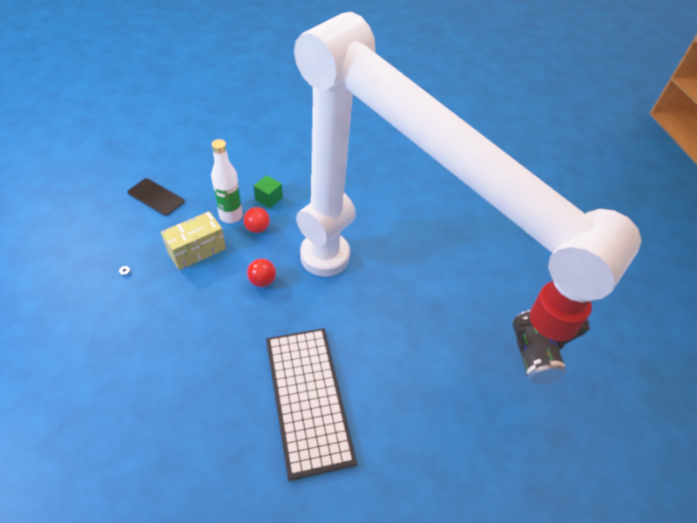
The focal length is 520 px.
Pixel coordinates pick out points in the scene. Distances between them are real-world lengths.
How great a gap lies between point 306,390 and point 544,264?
2.252ft

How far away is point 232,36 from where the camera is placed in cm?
192.9

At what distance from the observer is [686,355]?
1.161 metres

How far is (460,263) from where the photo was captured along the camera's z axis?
1.293m

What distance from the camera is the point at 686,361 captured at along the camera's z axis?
1.151 metres

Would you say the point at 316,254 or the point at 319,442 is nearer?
the point at 319,442

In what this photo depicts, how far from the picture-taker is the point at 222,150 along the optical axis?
1176mm

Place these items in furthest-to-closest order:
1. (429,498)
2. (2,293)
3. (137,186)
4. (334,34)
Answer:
(137,186) > (2,293) > (429,498) > (334,34)

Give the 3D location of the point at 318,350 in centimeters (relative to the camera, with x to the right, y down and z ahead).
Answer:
(-6.4, 19.0, 109.8)

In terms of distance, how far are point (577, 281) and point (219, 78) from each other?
4.689 ft

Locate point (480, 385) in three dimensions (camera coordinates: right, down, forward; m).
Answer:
(0.278, 0.261, 1.086)

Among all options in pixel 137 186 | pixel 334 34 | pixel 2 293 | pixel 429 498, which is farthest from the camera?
pixel 137 186

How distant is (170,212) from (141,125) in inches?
15.69

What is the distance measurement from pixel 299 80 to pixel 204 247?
0.813m

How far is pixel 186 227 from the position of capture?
1.217m

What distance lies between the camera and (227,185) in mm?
1238

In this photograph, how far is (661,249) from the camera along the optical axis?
1361mm

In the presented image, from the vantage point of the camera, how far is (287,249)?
50.83 inches

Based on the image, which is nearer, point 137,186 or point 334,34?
point 334,34

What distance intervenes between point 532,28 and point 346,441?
186.4cm

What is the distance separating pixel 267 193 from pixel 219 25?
1.003 meters

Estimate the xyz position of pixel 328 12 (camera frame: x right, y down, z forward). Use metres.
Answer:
(-0.083, -1.005, 2.086)

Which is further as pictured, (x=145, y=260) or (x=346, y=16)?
(x=145, y=260)
